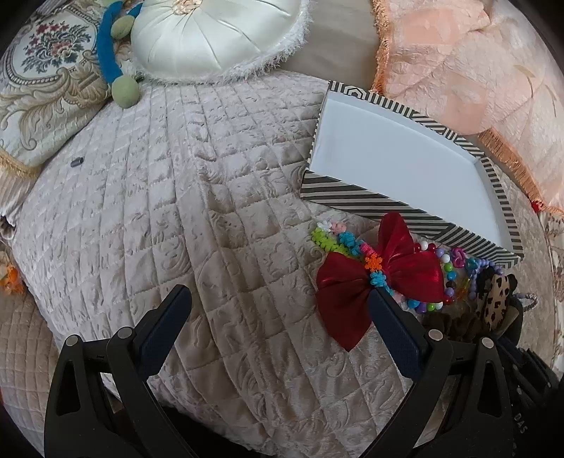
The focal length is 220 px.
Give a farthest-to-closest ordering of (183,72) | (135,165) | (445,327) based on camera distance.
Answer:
(183,72), (135,165), (445,327)

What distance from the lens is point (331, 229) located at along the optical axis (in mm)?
184

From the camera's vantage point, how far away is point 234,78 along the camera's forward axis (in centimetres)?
30.9

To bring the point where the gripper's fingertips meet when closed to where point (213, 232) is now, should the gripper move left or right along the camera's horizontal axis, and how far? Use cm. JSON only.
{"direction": "left", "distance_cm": 5.2}

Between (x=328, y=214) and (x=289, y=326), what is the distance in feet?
0.340

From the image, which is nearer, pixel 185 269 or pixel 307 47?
pixel 185 269

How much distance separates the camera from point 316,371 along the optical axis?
12.5 cm

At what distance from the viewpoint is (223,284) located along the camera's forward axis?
15.0cm

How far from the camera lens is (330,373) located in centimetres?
12.4

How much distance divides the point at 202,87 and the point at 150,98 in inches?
4.13

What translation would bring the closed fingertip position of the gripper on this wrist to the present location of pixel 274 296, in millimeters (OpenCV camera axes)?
(-3, 12, 21)

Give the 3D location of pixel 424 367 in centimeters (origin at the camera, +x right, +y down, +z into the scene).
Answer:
(4.8, 4.5, 4.9)

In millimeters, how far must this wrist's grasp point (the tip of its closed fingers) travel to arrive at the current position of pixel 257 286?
28

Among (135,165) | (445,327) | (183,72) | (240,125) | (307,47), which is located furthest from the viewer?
(307,47)

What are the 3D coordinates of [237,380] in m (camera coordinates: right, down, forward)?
(-0.028, 0.102, 0.121)

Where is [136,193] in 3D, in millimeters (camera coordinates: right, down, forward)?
(-147, -38, 187)

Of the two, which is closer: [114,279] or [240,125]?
[114,279]

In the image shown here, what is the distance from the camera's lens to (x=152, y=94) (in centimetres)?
30.6

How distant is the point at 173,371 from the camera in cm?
12.0

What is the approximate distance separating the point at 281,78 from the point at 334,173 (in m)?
0.272

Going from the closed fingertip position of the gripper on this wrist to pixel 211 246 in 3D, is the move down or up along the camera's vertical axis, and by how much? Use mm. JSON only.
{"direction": "up", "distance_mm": 23}

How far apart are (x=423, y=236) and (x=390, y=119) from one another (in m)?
0.221

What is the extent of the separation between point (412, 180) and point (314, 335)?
0.690 feet

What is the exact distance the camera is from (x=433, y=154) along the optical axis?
0.870 ft

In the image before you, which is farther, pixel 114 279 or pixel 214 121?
pixel 214 121

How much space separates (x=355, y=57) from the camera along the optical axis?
0.341 meters
